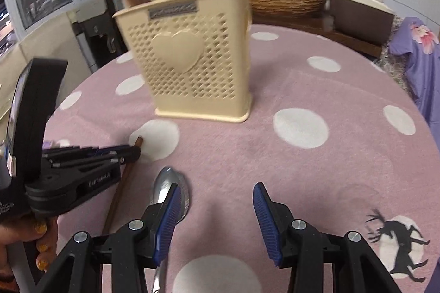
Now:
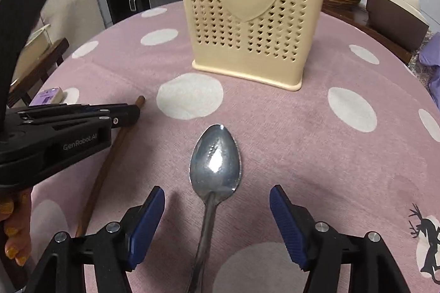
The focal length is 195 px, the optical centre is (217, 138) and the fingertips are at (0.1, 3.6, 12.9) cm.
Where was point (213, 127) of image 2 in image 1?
[164, 169]
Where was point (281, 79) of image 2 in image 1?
[228, 114]
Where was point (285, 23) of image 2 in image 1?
[216, 67]
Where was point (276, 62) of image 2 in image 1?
[219, 101]
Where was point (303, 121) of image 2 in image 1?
[245, 150]
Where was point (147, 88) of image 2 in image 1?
[120, 138]
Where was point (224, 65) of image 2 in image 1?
[180, 109]
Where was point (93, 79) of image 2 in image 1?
[79, 131]
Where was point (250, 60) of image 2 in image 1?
[199, 103]
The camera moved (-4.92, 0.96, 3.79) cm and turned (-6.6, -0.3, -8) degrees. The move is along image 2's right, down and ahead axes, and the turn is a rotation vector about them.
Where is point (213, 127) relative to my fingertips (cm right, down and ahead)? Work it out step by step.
Same point in image 1: (164, 169)
Lens distortion: small
Corrected for the turn = (164, 169) rotated by (6.6, 0.3, 8) degrees = (163, 139)
Parallax in x = 163 - 213 = -50 px
Pixels from centre = 163 - 217 = -54 px
Depth = (focal length * move right - pixels from centre * move ahead) / parallax = (195 * (-4.92) - (-54) * 3.79) / (-50) = (-959.4 - (-204.66)) / (-50) = -754.74 / (-50) = 15.1 cm
Right of the camera = (x - centre x) * depth / focal length = (213 - 217) * 15.1 / 195 = -0.3 cm
Down from the camera = (y - centre y) * depth / focal length = (127 - 138) * 15.1 / 195 = -0.9 cm
Offset = (right, down, depth) - fingertips = (-0.3, -0.9, 15.1) - (0.1, 3.6, 12.9) = (-0.4, -4.5, 2.2) cm
Would the fingertips close on that exact spot? no
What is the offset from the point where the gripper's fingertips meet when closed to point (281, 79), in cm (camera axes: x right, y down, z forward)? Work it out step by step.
Same point in image 1: (228, 114)
Lens distortion: too large to triangulate
Depth ≈ 19.5 cm
Right of the camera ≈ 6.9 cm
Down from the camera ≈ -6.4 cm
Offset = (right, down, depth) - fingertips = (6.9, -6.4, 19.5) - (0.1, 3.6, 12.9) = (6.8, -10.0, 6.6) cm
Would the fingertips close on that exact spot? no
